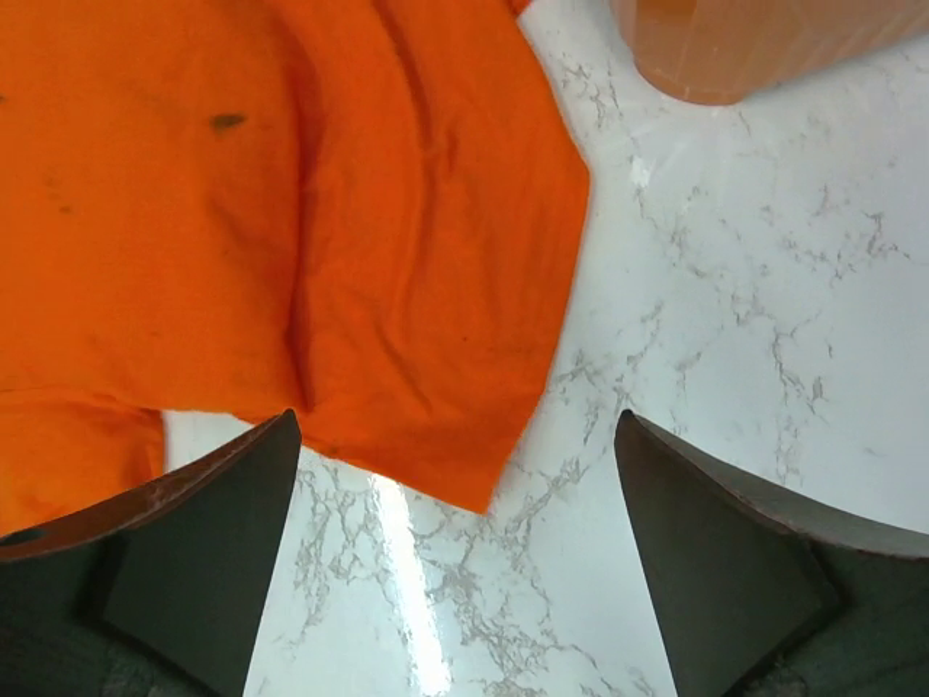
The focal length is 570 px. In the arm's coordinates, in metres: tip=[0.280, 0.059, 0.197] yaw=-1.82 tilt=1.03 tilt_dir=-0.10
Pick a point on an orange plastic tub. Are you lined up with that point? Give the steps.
Orange plastic tub: pixel (707, 51)
Going straight down, the gripper lands at: (531, 432)
Gap right in the picture ≈ 0.096 m
Gap up in the picture ≈ 0.181 m
Picture right, in the arm's axes = (cos(yaw), sin(yaw)) = (cos(-1.82), sin(-1.82)) = (-0.247, -0.969)
Picture up, in the arm's axes = (-sin(yaw), cos(yaw)) = (0.969, -0.247)
Move = gap right × picture right + gap up × picture up = 0.096 × (-0.247, -0.969) + 0.181 × (0.969, -0.247) = (0.152, -0.138) m
Target = tip + move = (0.280, 0.059) + (0.152, -0.138) = (0.432, -0.079) m
Distance to move = √(0.152² + (-0.138)²) = 0.205 m
Lined up (within 0.02 m)? 0.205 ≥ 0.02, so no
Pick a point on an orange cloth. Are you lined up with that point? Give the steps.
Orange cloth: pixel (276, 204)
Going straight down, the gripper lands at: (531, 432)
Gap right in the picture ≈ -0.156 m
Gap up in the picture ≈ 0.144 m
Picture right, in the arm's axes = (cos(yaw), sin(yaw)) = (cos(-1.82), sin(-1.82)) = (-0.247, -0.969)
Picture up, in the arm's axes = (-sin(yaw), cos(yaw)) = (0.969, -0.247)
Move = gap right × picture right + gap up × picture up = -0.156 × (-0.247, -0.969) + 0.144 × (0.969, -0.247) = (0.178, 0.116) m
Target = tip + move = (0.280, 0.059) + (0.178, 0.116) = (0.458, 0.175) m
Distance to move = √(0.178² + 0.116²) = 0.212 m
Lined up (within 0.02 m)? 0.212 ≥ 0.02, so no
